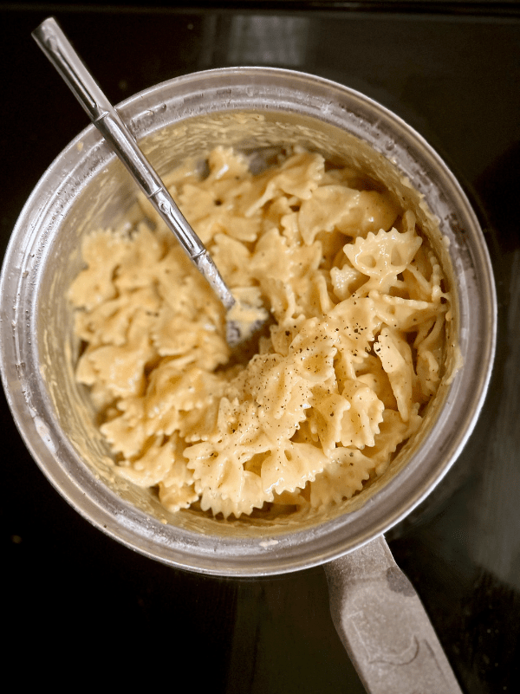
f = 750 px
Determine whether the pot handle at (386,625) is wider than 0.06 metres.
1: Yes 2: No
2
How long is the farfalle pasta piece at (345,212) in reality?
1: 0.026 metres 2: 0.065 metres 3: 0.041 metres
3
